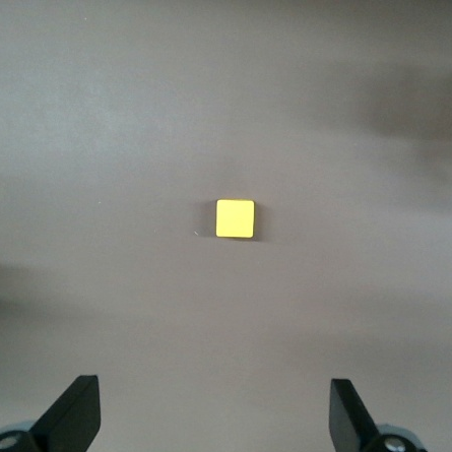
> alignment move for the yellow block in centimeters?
Roughly 0.3 cm to the right and 5.9 cm up.
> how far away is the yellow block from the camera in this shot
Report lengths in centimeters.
Maybe 52.8 cm.
